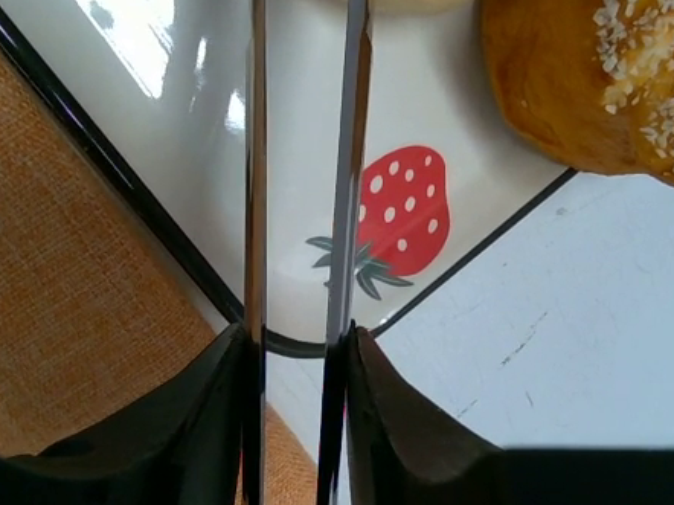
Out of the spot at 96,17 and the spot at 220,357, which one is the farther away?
The spot at 96,17.

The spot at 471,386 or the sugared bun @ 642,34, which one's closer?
The sugared bun @ 642,34.

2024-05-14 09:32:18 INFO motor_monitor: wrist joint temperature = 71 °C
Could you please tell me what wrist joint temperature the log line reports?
71 °C

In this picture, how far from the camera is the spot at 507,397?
About 11.6 inches.

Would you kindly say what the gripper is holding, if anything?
Nothing, it appears empty

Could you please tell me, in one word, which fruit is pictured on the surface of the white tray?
Strawberry

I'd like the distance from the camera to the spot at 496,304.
About 10.7 inches.

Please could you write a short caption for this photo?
Gripper above a black-rimmed white tray

